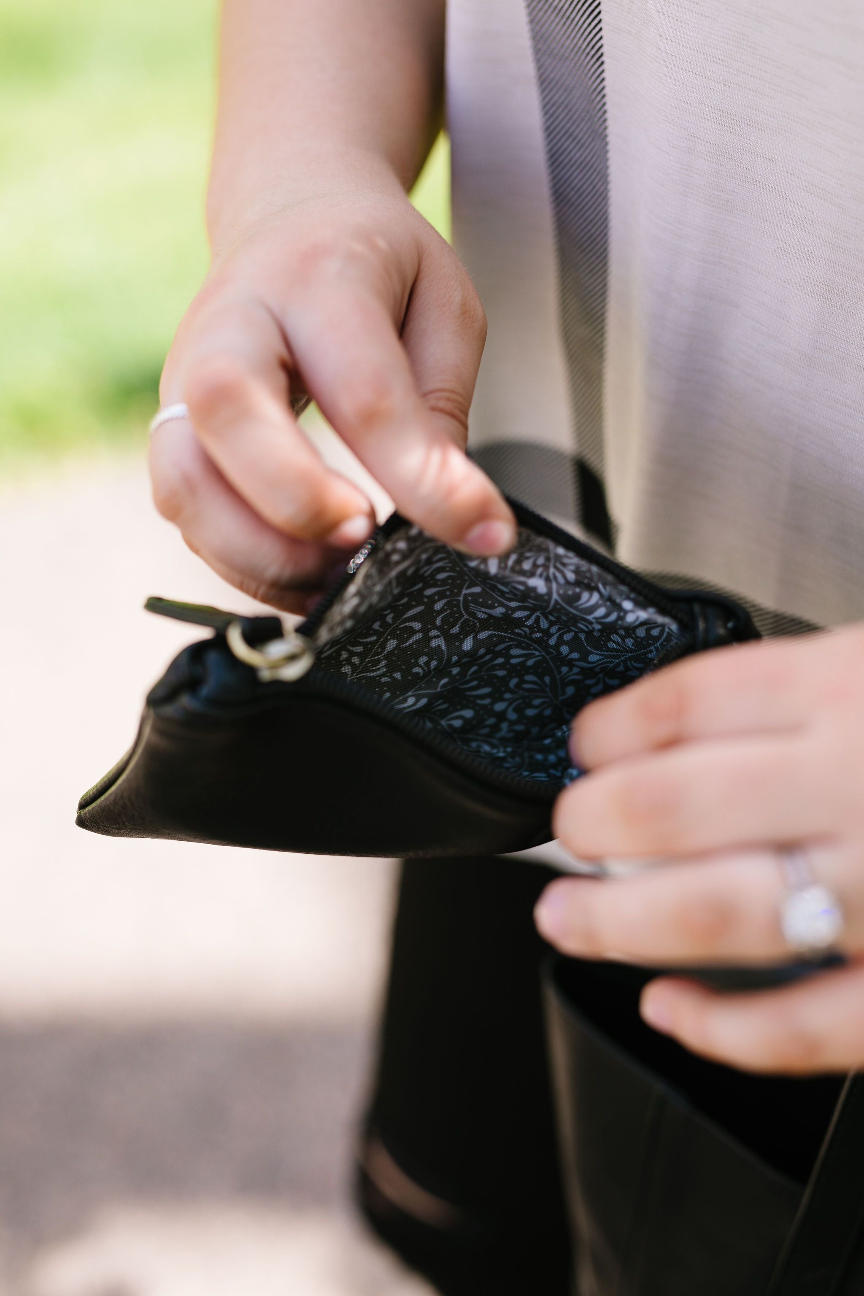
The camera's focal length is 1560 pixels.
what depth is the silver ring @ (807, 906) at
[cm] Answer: 26.9 centimetres from the camera.
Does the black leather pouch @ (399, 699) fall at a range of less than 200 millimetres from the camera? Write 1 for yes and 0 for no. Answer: 0
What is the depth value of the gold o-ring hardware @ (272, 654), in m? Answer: Depth: 0.300 metres.
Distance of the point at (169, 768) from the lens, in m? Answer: Depth: 0.308 metres.
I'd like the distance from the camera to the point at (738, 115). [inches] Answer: The point at (738, 115) sits about 13.5 inches away.
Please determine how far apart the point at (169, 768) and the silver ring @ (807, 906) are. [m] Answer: It's about 0.124 metres.
